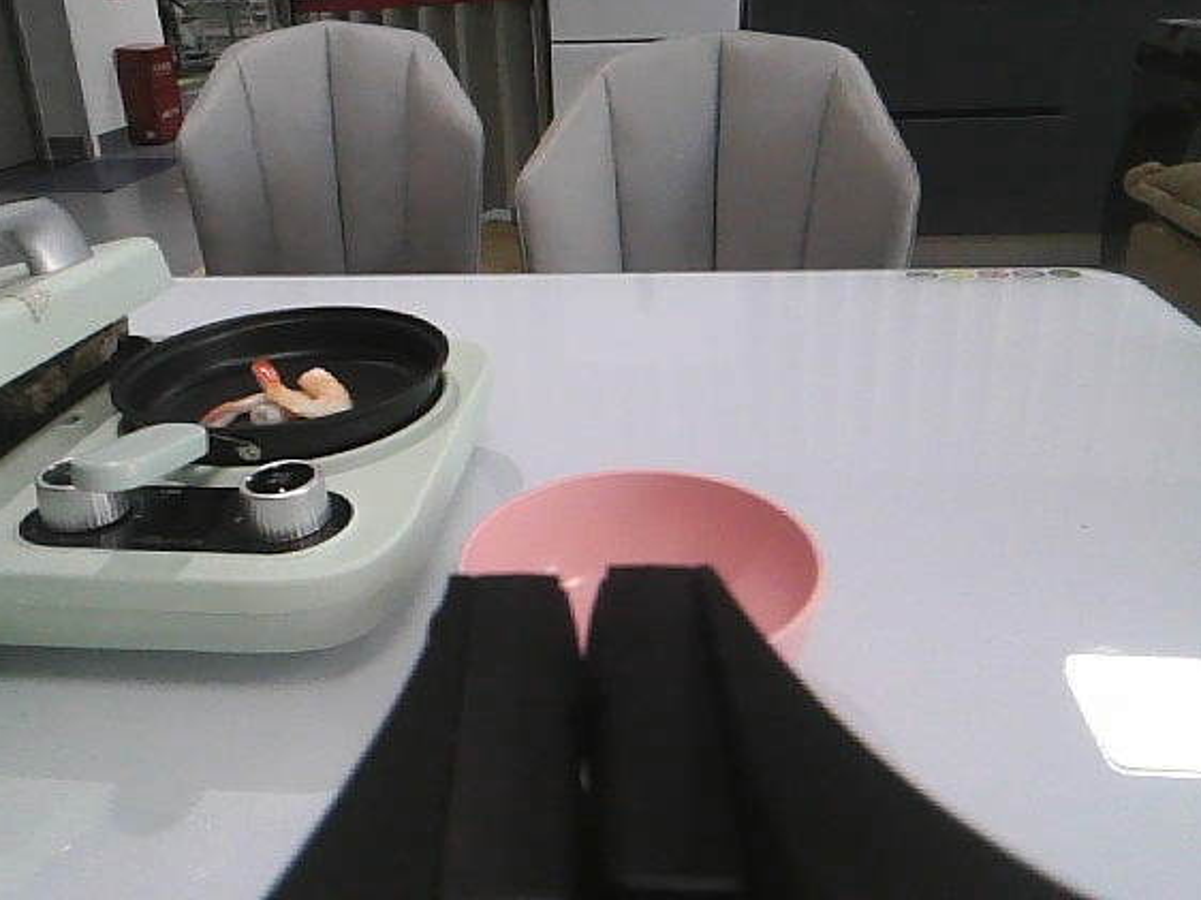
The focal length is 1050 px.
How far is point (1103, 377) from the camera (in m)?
0.664
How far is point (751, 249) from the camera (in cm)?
133.6
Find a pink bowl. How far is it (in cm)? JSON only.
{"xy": [575, 526], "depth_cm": 45.0}
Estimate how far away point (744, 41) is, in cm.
134.9
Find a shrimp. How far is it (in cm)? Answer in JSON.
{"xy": [323, 396], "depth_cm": 51.3}
